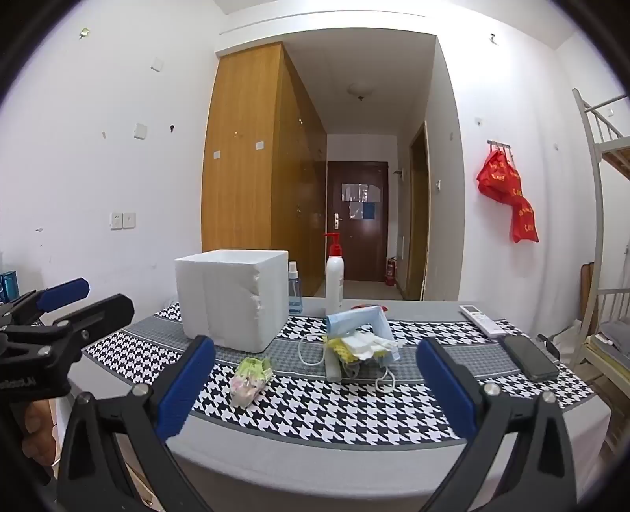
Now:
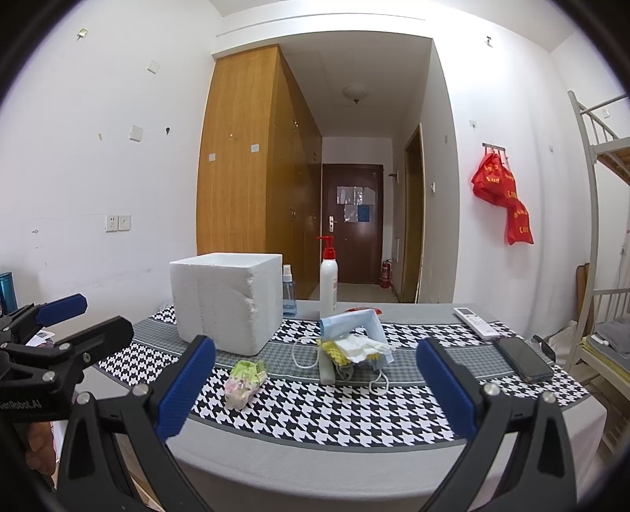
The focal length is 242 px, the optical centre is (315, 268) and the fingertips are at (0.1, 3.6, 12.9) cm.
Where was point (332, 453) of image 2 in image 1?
[338, 451]
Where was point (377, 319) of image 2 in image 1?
[383, 316]
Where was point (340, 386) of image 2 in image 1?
[346, 384]
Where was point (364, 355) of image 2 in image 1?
[371, 352]
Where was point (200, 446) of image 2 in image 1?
[204, 444]
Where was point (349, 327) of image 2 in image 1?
[356, 324]
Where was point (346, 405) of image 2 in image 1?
[352, 402]
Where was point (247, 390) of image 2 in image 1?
[252, 388]
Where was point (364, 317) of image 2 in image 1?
[370, 314]
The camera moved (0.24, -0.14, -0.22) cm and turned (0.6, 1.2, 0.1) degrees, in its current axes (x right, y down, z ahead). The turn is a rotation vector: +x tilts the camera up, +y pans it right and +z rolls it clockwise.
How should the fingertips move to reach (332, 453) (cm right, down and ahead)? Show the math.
In image 1: (338, 451)
Lens distortion: too large to triangulate
Estimated depth ≈ 19.7 cm
Right of the camera ≈ 1.8 cm
Down from the camera ≈ 19.2 cm
Offset = (right, down, depth) − fingertips = (1.8, 19.2, 19.7) − (0.1, 3.6, 12.9) = (1.7, 15.6, 6.8) cm
Between the fingers? no
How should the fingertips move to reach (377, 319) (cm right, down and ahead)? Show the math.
In image 1: (383, 316)
Lens distortion: small
Without the rotation = (383, 316) rotated by (-0.6, -1.2, -0.1) degrees = (378, 318)
Disparity in x = 378 − 377 = 1 px, too small to triangulate
Estimated depth ≈ 36.4 cm
Right of the camera ≈ 9.7 cm
Down from the camera ≈ 8.0 cm
Offset = (right, down, depth) − fingertips = (9.7, 8.0, 36.4) − (0.1, 3.6, 12.9) = (9.6, 4.4, 23.5) cm
Between the fingers? no
